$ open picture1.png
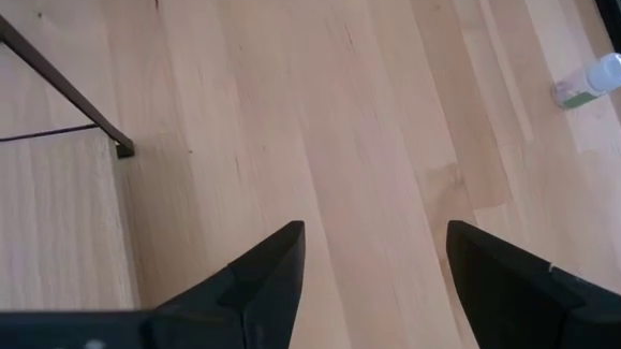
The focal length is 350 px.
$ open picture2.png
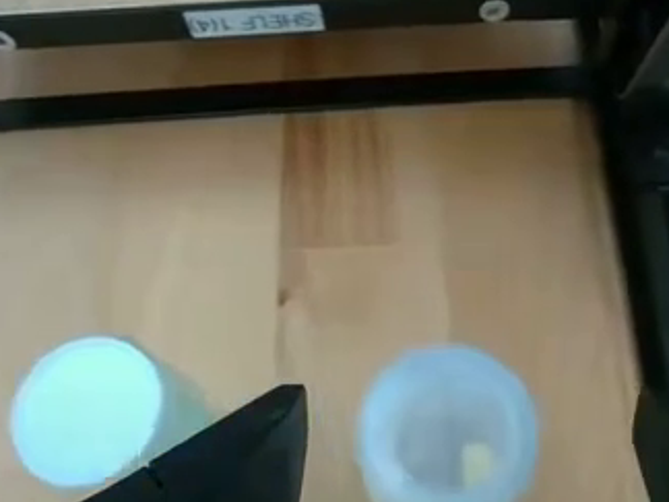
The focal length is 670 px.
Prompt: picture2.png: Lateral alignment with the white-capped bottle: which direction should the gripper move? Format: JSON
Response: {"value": "left"}

